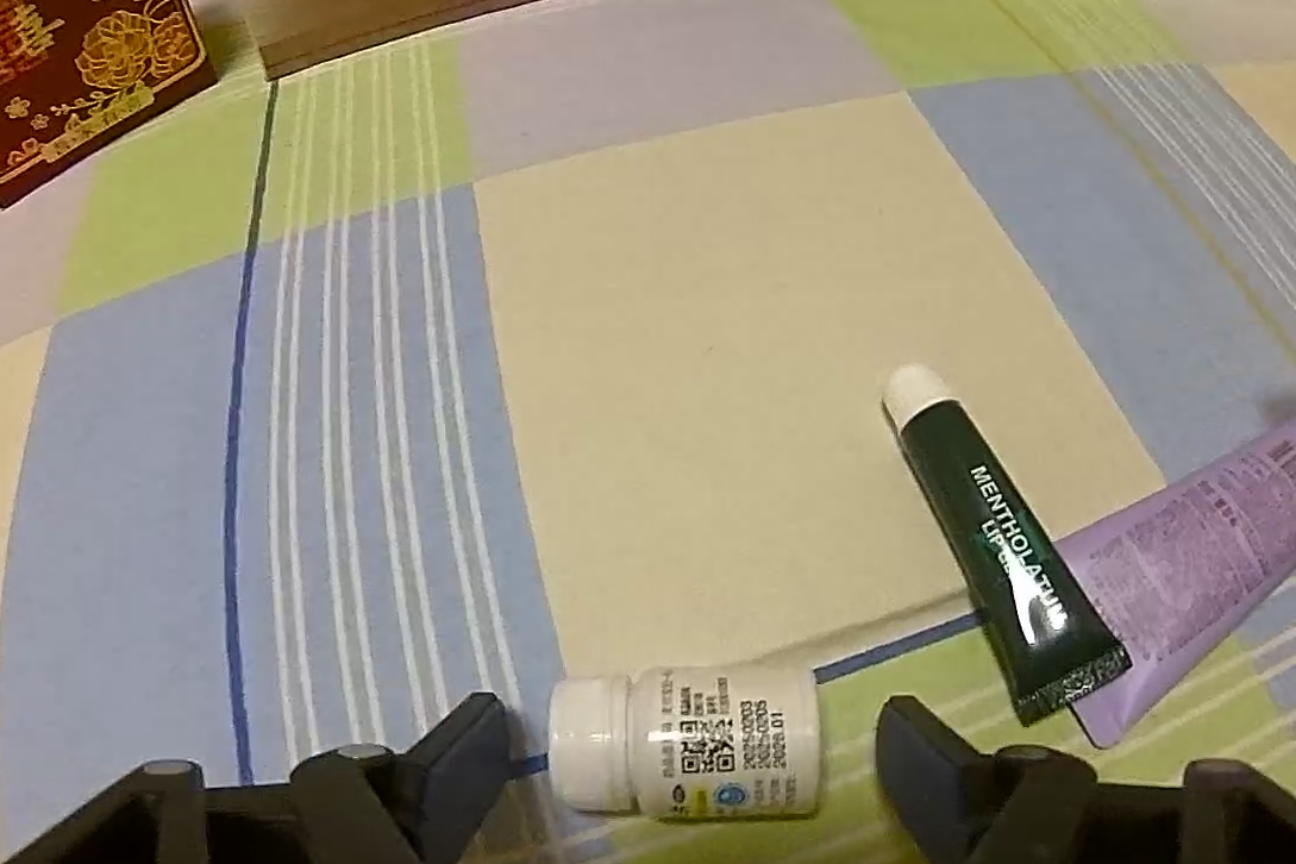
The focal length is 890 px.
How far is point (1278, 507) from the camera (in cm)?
16.2
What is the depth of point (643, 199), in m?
0.233
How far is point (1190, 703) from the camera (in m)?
0.160
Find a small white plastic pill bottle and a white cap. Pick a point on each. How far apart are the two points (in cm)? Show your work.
Small white plastic pill bottle: at (668, 739), depth ≈ 13.9 cm
White cap: at (589, 739), depth ≈ 14.1 cm
Difference across the image ≈ 1.3 cm
Depth difference = 14.1 − 13.9 = 0.2 cm
Straight-line distance = √(difference across the image² + depth difference²) = √(1.3² + 0.2²) = 1.3 cm
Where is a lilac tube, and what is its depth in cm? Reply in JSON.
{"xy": [1184, 562], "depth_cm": 16.5}
